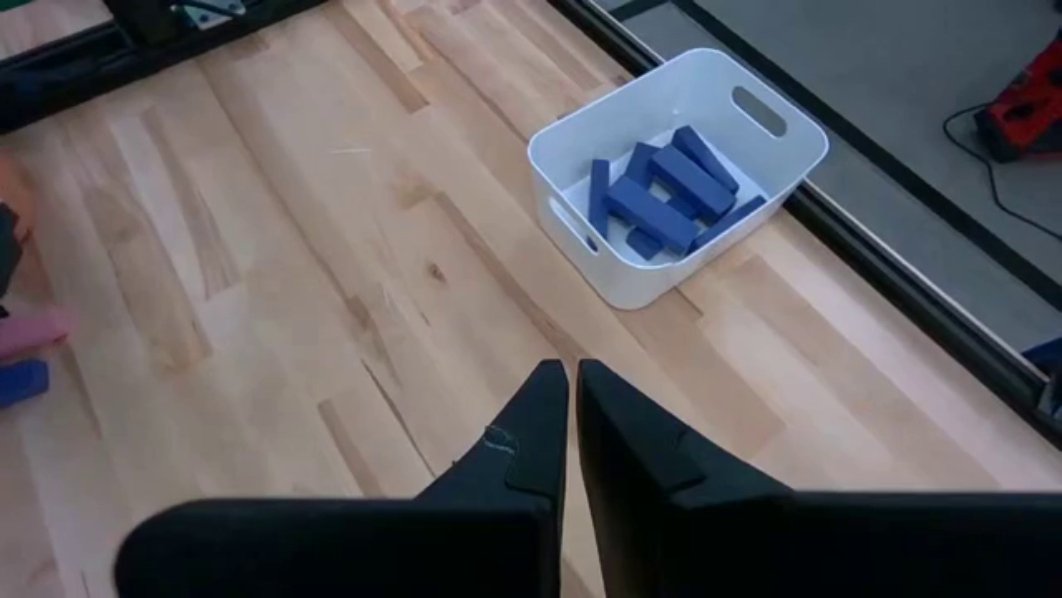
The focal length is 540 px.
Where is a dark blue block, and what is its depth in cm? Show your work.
Location: (681, 173)
Endpoints: (658, 150), (724, 214)
Size in the image = sqrt((724 - 658)^2 + (214 - 150)^2) = 92 px
Physical size ≈ 7.7 cm
Distance from the camera = focal length * physical size / size in the image = 540 * 7.7 / 92 = 45.2 cm
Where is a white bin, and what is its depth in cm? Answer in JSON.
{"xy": [684, 92], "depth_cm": 45.5}
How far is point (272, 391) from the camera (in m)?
0.389
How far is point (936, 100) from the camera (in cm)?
168.8
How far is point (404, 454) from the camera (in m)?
0.369
